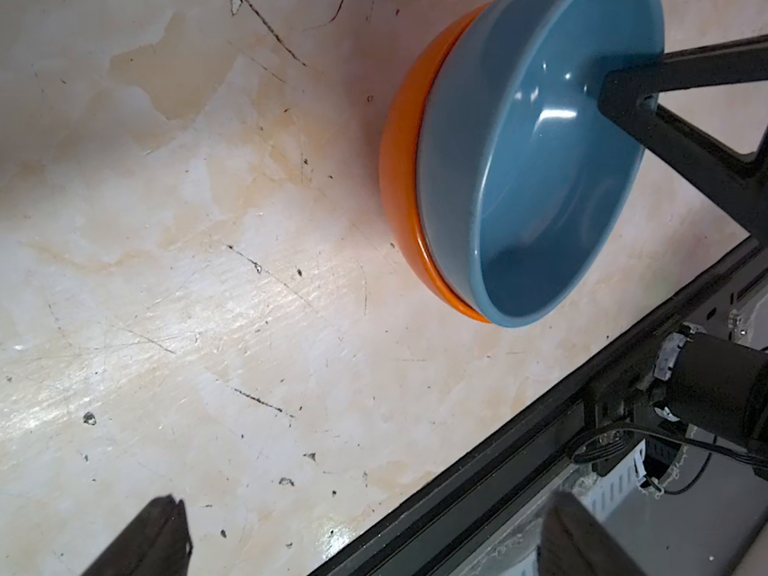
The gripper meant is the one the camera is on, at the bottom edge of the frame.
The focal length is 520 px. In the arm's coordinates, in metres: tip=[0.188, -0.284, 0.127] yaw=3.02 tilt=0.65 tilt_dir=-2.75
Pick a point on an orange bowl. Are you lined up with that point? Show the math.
Orange bowl: at (402, 173)
Spot straight below the gripper: (172, 330)
Error right in the picture ≈ 0.065 m
Error up in the picture ≈ 0.054 m
Picture right, in the arm's axes = (cos(yaw), sin(yaw)) = (cos(3.02), sin(3.02)) = (-0.993, 0.121)
Picture up, in the arm's axes = (-sin(yaw), cos(yaw)) = (-0.121, -0.993)
Move = error right × picture right + error up × picture up = 0.065 × (-0.993, 0.121) + 0.054 × (-0.121, -0.993) = (-0.071, -0.046) m
Goal = tip + move = (0.188, -0.284) + (-0.071, -0.046) = (0.117, -0.330) m
Distance to move = √((-0.071)² + (-0.046)²) = 0.085 m
Lined up (within 0.02 m)? 0.085 ≥ 0.02, so no
